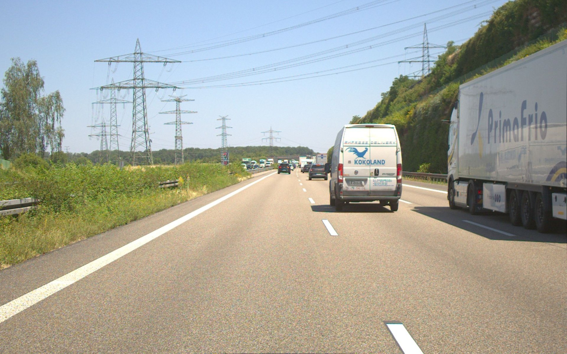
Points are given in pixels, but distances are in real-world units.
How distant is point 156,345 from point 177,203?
26.5 m

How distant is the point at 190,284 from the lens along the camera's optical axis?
12.6m

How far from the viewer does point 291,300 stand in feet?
37.0

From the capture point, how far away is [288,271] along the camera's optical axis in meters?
14.2

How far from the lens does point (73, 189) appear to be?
80.6 feet

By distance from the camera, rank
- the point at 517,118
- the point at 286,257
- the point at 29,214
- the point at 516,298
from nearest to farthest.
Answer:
the point at 516,298 → the point at 286,257 → the point at 29,214 → the point at 517,118

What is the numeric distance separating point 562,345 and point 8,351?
15.1ft

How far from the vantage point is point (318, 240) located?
64.8ft

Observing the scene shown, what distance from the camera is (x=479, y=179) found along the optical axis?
3256 centimetres

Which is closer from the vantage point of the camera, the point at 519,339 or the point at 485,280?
the point at 519,339

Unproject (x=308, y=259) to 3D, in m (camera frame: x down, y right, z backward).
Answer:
(1.34, 0.42, -15.94)

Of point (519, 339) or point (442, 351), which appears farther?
point (519, 339)

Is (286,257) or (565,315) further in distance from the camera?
(286,257)

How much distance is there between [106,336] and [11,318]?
5.22 ft

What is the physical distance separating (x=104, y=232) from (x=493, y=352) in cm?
1434

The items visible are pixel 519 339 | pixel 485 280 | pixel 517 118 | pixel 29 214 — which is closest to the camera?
pixel 519 339

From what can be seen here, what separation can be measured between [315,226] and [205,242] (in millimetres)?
5085

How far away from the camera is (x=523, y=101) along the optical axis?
24.6 m

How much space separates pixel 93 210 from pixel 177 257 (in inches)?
303

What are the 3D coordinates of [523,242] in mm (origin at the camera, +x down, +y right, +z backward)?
(1334, 4707, -19704)

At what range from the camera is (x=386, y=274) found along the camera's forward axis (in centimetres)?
1390

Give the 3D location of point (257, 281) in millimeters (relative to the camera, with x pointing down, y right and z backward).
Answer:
(1383, -310, -13028)

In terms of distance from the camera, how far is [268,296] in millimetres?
11567
